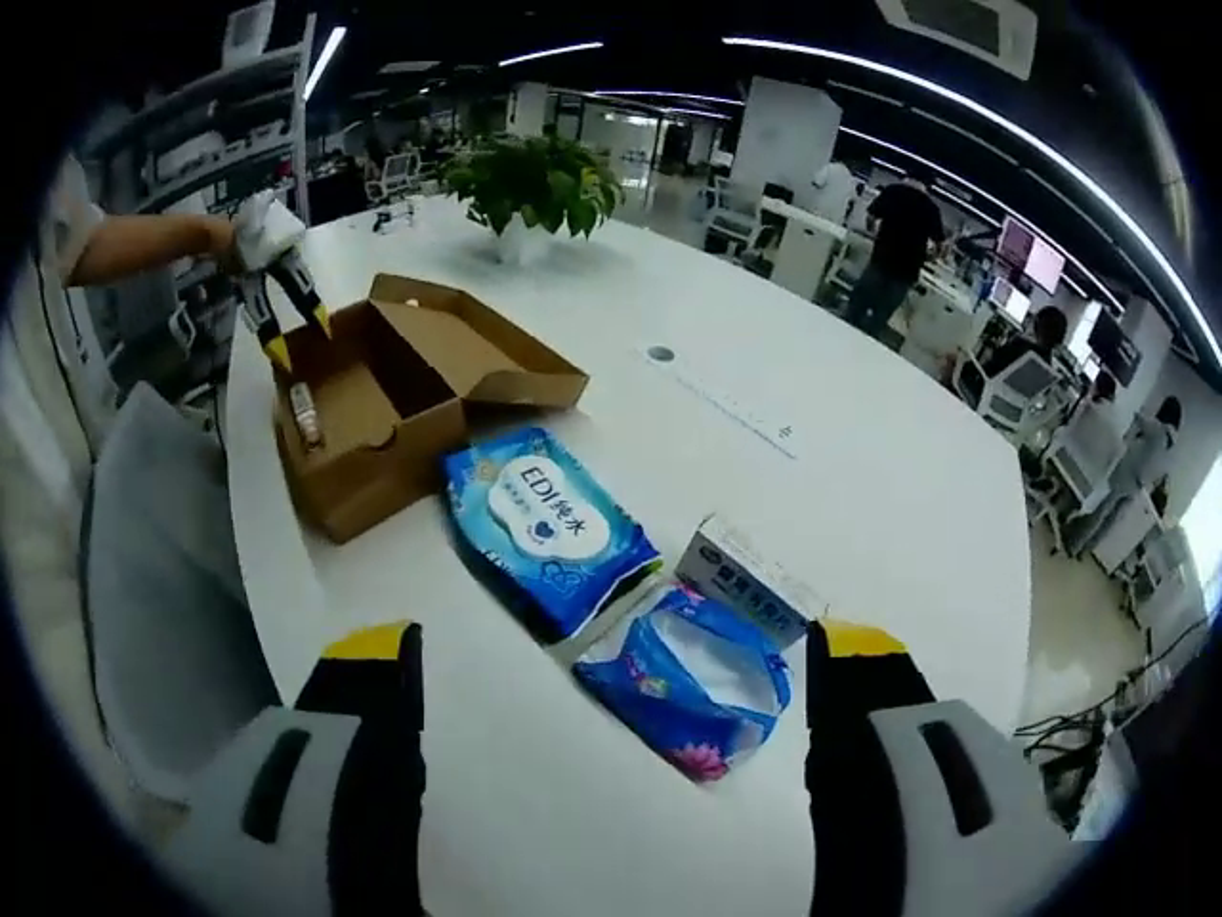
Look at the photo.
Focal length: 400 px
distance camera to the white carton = 28.4 centimetres
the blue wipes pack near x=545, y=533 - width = 12.5 centimetres
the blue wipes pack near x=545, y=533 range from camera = 29.7 centimetres
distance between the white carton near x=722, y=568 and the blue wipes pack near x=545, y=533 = 13.6 centimetres
